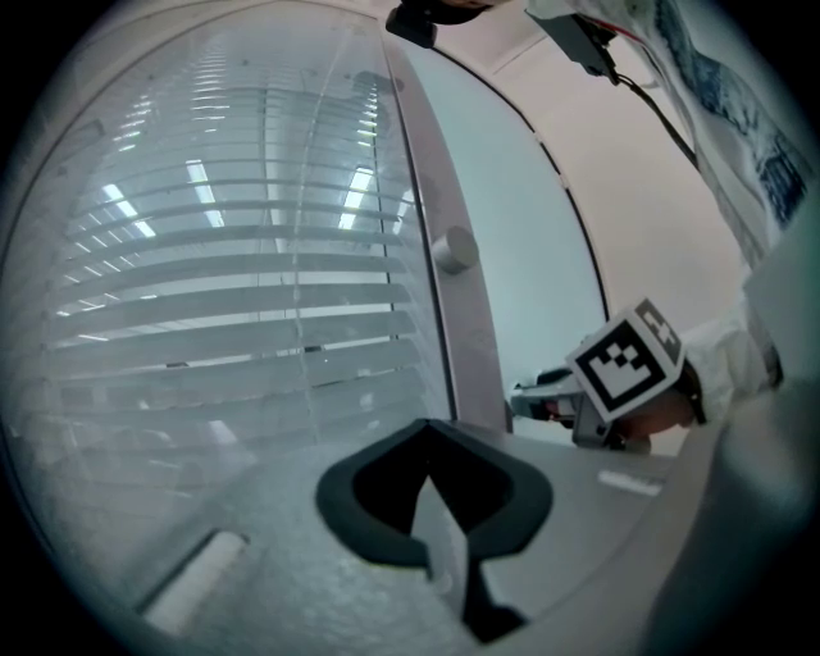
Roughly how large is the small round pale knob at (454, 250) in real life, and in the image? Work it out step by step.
Physical span ≈ 2.8 cm
Edges: (445, 232), (464, 269)
Span in pixels = √((464 - 445)² + (269 - 232)²) = 42 px
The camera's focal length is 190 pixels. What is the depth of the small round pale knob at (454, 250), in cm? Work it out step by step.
Distance = focal length · physical span / span in pixels = 190 · 2.8 / 42 = 12.7 cm
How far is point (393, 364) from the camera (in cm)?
12.2
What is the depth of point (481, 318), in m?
0.134
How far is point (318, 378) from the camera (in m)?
0.104
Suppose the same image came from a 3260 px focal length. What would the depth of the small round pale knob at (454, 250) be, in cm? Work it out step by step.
Distance = focal length · physical span / span in pixels = 3260 · 2.8 / 42 = 217.3 cm
